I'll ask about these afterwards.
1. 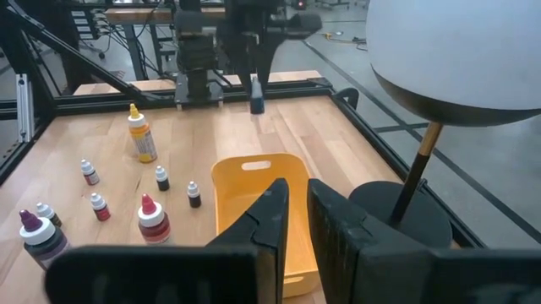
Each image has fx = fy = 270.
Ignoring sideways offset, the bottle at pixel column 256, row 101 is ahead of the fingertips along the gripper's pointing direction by 0.26 m.
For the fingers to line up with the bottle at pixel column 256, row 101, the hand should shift 0.03 m left.
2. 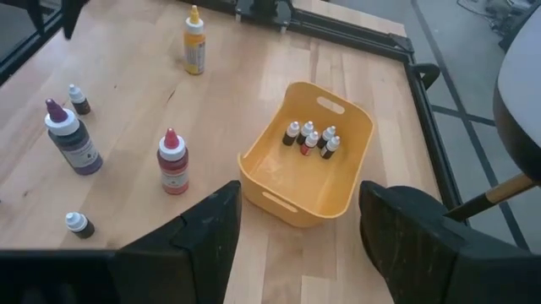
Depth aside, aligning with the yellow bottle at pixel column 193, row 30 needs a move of 0.13 m left and 0.08 m up.
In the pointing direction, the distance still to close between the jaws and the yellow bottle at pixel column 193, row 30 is 0.38 m.
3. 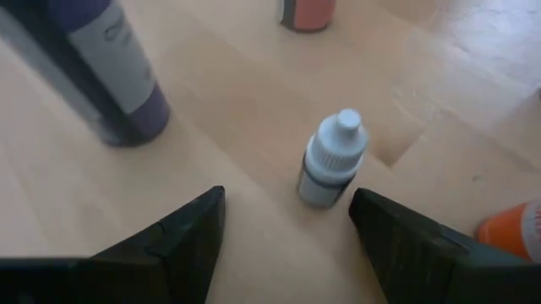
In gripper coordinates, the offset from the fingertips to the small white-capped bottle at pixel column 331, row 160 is 0.00 m right, 0.03 m up and 0.03 m back.
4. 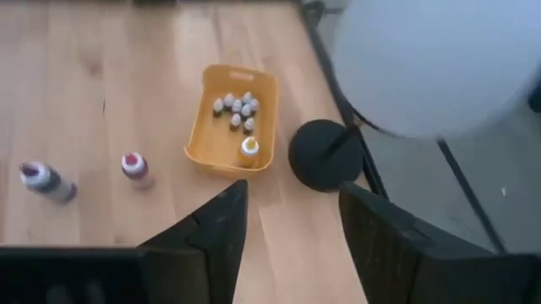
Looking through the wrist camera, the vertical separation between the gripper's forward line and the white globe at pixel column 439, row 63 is 0.04 m up.
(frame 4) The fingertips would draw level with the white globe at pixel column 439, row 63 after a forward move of 0.17 m.
